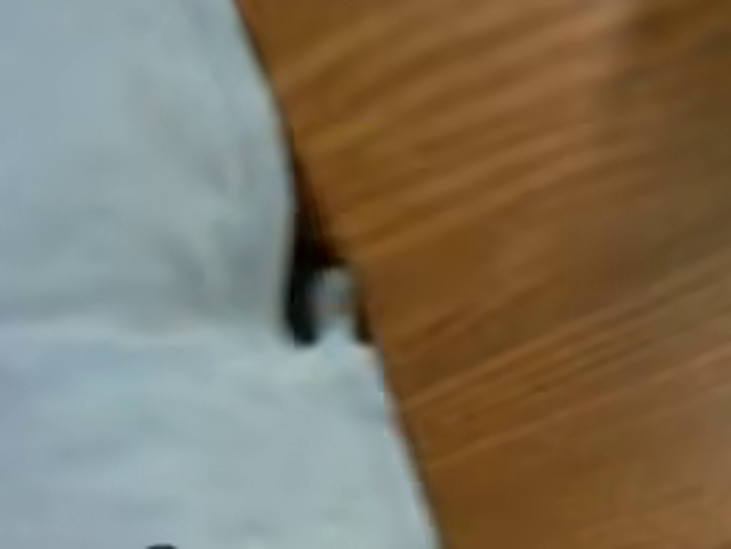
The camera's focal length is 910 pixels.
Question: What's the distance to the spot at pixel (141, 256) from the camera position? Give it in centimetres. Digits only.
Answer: 27.5

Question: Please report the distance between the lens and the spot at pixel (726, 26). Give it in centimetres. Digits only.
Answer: 16.8

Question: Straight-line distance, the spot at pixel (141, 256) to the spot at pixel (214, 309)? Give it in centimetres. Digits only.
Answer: 2.5

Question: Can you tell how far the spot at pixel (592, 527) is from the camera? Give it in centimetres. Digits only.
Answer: 25.2

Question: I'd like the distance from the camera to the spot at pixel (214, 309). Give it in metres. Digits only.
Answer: 0.273

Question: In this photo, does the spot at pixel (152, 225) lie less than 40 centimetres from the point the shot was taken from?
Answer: Yes.

